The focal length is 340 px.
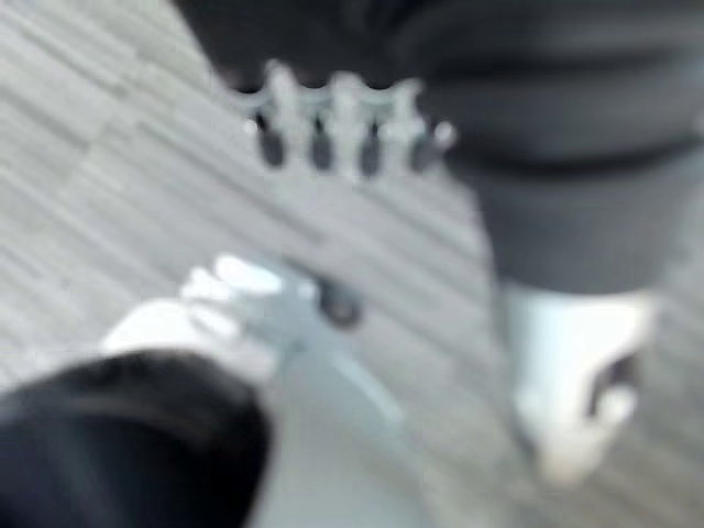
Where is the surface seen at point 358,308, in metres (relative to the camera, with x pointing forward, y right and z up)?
(0.597, -0.003, -0.043)

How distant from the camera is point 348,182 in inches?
23.43

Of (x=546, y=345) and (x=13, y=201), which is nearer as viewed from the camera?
(x=546, y=345)

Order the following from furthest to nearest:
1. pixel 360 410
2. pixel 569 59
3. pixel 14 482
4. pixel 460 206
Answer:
pixel 460 206
pixel 360 410
pixel 14 482
pixel 569 59

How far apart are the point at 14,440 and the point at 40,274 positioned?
679 millimetres

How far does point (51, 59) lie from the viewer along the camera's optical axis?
596 millimetres

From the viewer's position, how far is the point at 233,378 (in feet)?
0.634

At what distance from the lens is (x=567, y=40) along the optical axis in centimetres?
7.6

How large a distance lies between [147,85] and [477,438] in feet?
2.761

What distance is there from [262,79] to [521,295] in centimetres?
12.3

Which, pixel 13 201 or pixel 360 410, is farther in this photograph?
pixel 13 201

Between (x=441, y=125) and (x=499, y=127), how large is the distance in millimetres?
27

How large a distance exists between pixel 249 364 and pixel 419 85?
170 millimetres

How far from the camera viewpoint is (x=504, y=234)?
129 millimetres

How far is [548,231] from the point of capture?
0.117 m

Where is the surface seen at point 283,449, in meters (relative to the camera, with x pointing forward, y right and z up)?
(0.155, -0.034, -0.074)

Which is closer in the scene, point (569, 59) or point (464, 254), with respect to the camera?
point (569, 59)

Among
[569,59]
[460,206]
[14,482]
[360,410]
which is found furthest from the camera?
[460,206]

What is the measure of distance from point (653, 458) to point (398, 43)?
0.808 metres

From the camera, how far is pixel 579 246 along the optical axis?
11.8cm

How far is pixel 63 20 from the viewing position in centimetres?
59.2

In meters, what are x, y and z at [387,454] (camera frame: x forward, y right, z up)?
(0.188, 0.015, -0.093)

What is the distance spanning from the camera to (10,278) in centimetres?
62.0
